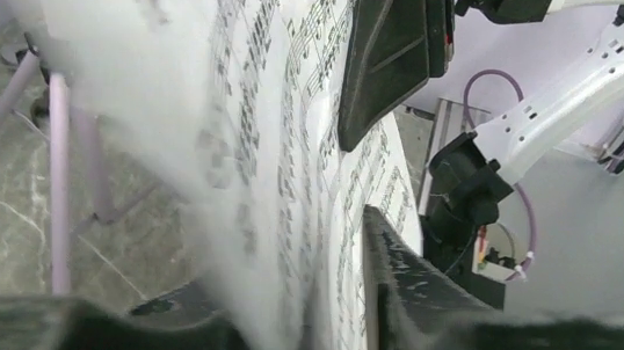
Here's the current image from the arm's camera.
Operator: Could you tell me how far to the left or right the lilac tripod leg at [55, 221] is from the fingers? In cm, please. No need to be exact.
Robot: 23 centimetres to the left.
